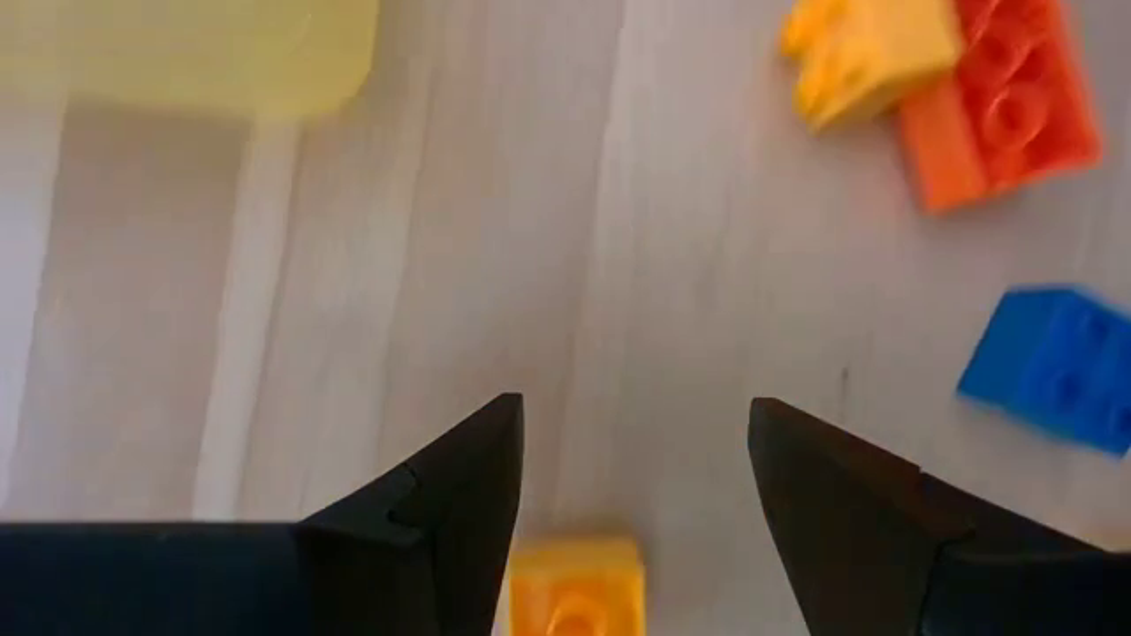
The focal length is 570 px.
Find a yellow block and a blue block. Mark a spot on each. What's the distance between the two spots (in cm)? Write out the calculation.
Yellow block: at (870, 55), depth ≈ 12.6 cm
Blue block: at (1061, 364), depth ≈ 13.6 cm
Gap across the image ≈ 8.7 cm
Depth gap = 13.6 - 12.6 = 1.0 cm
Straight-line distance = sqrt(gap across the image^2 + depth gap^2) = sqrt(8.7^2 + 1.0^2) = 8.8 cm
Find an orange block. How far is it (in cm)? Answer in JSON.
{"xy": [994, 96], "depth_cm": 13.4}
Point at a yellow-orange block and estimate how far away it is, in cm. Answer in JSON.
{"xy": [578, 583], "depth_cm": 13.3}
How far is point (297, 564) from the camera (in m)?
0.04
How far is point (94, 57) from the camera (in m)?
0.15
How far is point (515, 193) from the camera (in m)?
0.15
